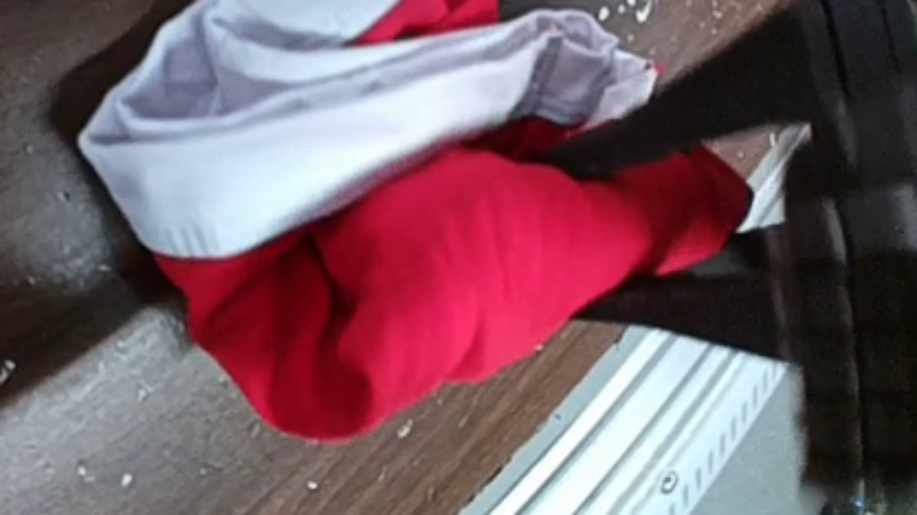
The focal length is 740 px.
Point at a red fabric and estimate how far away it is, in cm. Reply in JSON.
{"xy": [436, 282], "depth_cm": 10.9}
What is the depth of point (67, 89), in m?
0.114
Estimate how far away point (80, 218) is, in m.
0.119
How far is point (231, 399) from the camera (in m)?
0.145
